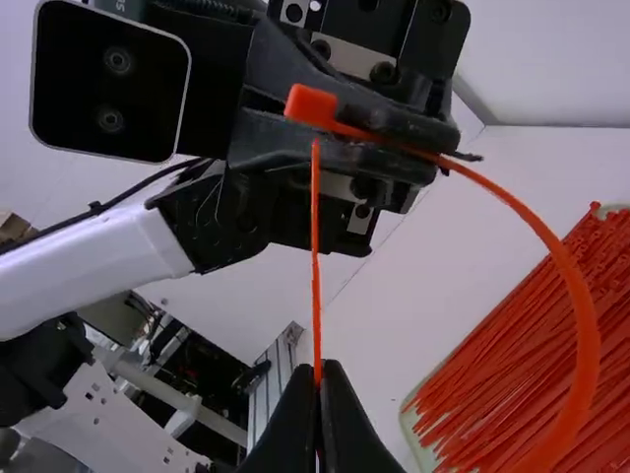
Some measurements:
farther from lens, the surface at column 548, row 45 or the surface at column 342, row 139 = surface at column 548, row 45
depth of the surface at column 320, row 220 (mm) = 153
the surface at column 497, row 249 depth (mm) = 567
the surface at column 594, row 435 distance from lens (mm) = 322
